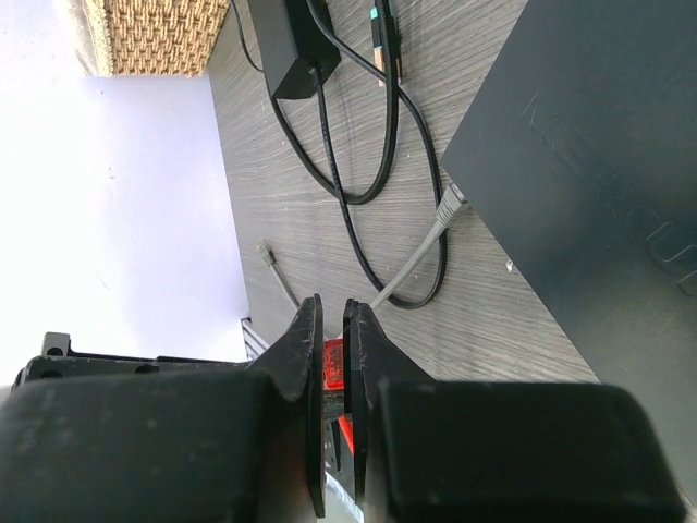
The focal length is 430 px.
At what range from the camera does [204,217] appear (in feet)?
2.48

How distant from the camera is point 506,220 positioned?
0.570ft

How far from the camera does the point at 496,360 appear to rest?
0.23 m

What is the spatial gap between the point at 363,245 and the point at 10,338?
24.64 inches

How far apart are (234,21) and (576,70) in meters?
0.48

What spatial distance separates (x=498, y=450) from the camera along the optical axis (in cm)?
3.0

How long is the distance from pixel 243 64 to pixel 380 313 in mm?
362

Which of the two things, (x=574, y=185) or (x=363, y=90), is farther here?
(x=363, y=90)

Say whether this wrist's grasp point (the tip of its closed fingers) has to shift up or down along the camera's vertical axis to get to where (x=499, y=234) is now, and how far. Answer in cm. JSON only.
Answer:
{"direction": "up", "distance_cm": 2.9}

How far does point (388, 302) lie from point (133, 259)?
1.824 ft

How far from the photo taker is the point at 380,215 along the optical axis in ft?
1.00

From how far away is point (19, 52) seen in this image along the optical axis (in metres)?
0.61

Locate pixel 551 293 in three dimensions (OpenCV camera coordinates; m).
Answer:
(0.077, 0.012, 0.161)

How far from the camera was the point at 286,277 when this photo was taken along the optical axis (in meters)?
0.52

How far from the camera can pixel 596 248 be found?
142 millimetres

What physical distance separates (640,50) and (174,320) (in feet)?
2.52

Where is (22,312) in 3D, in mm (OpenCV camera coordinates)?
(-503, 78, 648)

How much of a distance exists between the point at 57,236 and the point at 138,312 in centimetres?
17.1

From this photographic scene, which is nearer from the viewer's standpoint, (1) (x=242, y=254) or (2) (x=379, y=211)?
(2) (x=379, y=211)

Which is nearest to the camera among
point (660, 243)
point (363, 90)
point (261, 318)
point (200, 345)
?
point (660, 243)

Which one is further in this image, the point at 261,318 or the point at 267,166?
the point at 261,318

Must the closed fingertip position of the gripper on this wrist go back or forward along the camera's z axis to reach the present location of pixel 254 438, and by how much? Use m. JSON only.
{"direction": "back", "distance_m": 0.108}

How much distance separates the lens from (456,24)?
0.21 m

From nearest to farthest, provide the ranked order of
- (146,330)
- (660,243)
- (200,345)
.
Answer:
1. (660,243)
2. (146,330)
3. (200,345)

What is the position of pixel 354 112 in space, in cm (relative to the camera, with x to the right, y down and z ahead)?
(0.3, -10.7, 30.8)

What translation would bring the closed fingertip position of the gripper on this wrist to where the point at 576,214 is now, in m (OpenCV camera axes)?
(0.081, -0.034, -0.003)

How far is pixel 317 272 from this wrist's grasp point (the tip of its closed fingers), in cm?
28.4
